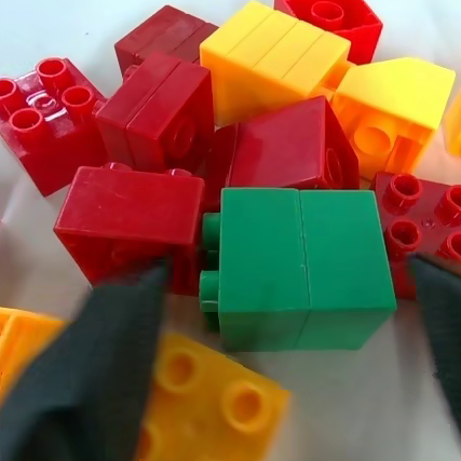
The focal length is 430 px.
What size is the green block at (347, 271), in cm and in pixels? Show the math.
True size ≈ 3.8 cm
Edges: (346, 348), (349, 191)
Size in pixels = √((349 - 346)² + (348 - 191)²) = 157 px
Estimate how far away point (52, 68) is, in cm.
12.8
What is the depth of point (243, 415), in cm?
8.4
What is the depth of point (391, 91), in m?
0.122
